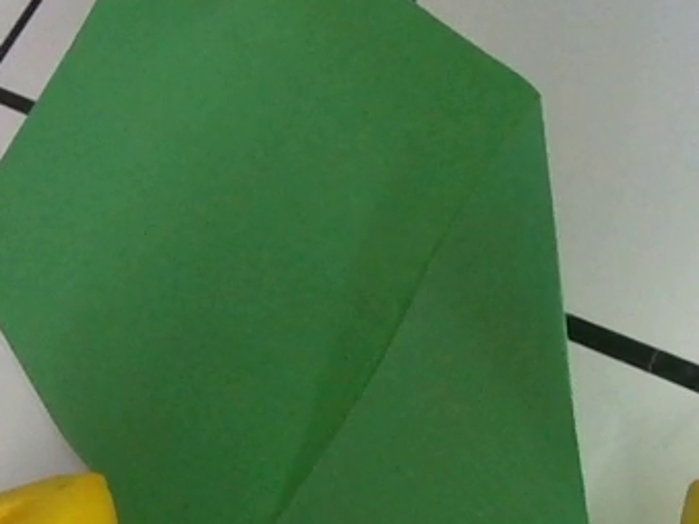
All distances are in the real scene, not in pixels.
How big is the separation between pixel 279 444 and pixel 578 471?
49 mm

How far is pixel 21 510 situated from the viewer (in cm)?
8.4

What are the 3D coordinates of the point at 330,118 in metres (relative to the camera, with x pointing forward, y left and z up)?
(0.124, 0.003, 0.022)

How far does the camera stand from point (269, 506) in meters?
0.13

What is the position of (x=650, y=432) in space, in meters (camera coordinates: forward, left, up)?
(0.117, -0.044, -0.025)

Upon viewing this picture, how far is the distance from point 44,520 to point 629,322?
8.6 centimetres

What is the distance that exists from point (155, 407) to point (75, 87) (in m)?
0.07

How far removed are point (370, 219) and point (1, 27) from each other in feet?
0.45

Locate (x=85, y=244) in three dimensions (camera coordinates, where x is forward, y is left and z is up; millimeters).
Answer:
(161, 51, 4)

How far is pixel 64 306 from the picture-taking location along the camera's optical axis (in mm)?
163

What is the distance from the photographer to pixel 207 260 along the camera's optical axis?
14.2cm

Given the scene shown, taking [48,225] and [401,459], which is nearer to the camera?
[401,459]

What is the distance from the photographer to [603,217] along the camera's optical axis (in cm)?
13.1

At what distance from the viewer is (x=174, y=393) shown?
14.6 centimetres

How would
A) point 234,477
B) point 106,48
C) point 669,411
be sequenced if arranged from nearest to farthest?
point 669,411 < point 234,477 < point 106,48

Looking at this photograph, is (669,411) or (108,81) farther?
(108,81)

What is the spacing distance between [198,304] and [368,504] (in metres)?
0.04

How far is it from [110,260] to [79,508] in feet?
0.25

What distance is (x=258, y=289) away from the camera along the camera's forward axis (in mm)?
136

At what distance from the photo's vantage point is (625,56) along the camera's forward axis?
139 millimetres

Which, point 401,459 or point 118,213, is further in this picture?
point 118,213

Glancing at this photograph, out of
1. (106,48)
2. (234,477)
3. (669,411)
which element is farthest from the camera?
(106,48)

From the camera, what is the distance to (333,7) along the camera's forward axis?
0.12 m
